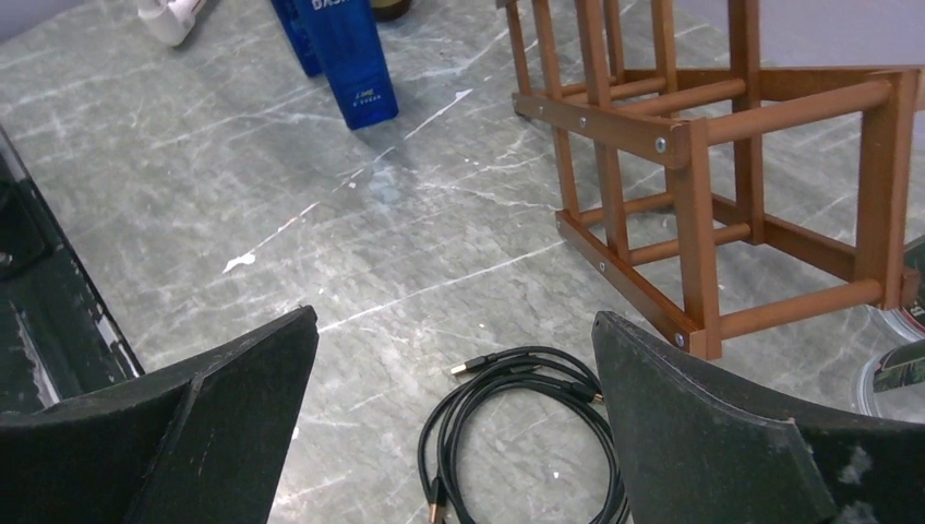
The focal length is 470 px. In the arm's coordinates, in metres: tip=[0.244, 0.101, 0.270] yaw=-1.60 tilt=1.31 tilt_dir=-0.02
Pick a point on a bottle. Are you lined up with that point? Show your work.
Bottle: at (361, 71)
Spot straight below the gripper: (482, 420)
Gap right in the image ≈ -0.110 m
Gap up in the image ≈ 0.314 m
Image right, in the arm's axes = (cos(yaw), sin(yaw)) = (cos(-1.60), sin(-1.60)) = (-0.029, -1.000)
Image up, in the arm's axes = (-sin(yaw), cos(yaw)) = (1.000, -0.029)
Move = gap right · image right + gap up · image up = -0.110 · (-0.029, -1.000) + 0.314 · (1.000, -0.029) = (0.317, 0.101) m
New position = tip + move = (0.244, 0.101) + (0.317, 0.101) = (0.561, 0.202) m
Distance to move = √(0.317² + 0.101²) = 0.333 m
Lined up (within 0.02 m)? 0.333 ≥ 0.02, so no
